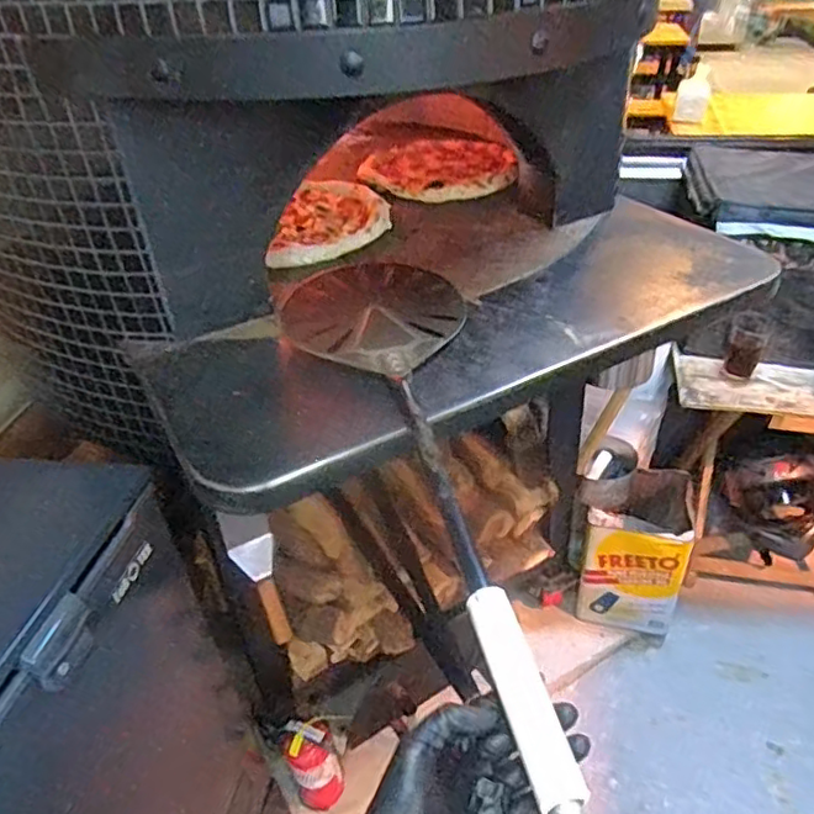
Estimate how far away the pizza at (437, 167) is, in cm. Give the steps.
Endpoints: (357, 171), (518, 171)
True size: about 30.1 cm
Size in the image = 518 - 357 = 161 px
Focal length: about 700 px
Distance = focal length * true size / size in the image = 700 * 30.1 / 161 = 130.9 cm
